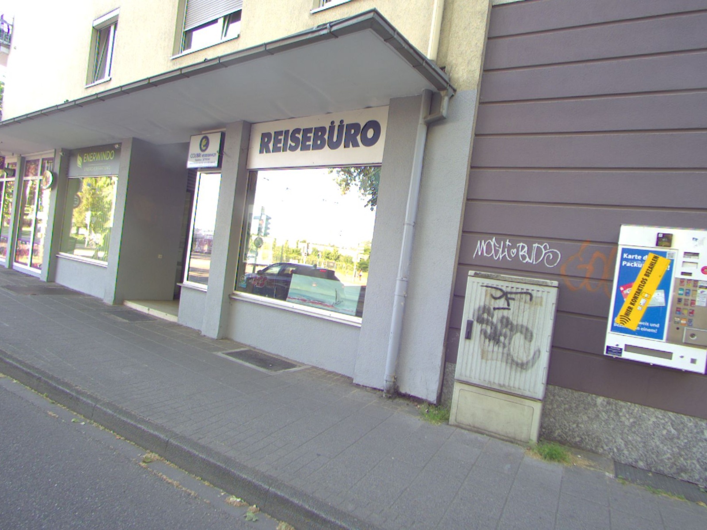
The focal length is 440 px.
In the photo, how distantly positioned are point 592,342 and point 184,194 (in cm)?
835

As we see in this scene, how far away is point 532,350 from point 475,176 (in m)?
1.70

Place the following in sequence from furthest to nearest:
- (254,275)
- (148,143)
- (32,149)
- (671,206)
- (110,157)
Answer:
(32,149) → (110,157) → (148,143) → (254,275) → (671,206)

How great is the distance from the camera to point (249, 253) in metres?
6.53

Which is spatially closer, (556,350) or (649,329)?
(649,329)

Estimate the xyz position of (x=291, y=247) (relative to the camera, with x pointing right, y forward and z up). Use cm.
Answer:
(-142, 1009, 38)

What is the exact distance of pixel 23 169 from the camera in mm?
12684

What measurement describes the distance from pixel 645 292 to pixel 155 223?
28.1 ft

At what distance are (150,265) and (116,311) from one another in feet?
4.21

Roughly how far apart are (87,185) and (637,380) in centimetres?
1227

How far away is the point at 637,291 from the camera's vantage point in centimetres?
339

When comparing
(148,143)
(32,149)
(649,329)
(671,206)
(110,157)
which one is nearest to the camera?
(649,329)

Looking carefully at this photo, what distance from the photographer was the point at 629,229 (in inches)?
136

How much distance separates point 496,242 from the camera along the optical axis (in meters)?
4.17

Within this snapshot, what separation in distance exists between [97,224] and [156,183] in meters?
3.08

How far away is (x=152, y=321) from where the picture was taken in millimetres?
7474

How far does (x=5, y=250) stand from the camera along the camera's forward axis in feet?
43.5

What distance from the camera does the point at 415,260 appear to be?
15.0ft

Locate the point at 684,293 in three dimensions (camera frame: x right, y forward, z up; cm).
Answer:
(248, 323, -21)

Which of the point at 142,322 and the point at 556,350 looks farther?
the point at 142,322

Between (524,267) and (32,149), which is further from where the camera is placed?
(32,149)

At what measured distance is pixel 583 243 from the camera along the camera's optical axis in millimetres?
3823

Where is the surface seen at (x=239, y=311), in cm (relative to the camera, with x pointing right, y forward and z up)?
(-169, 645, -67)
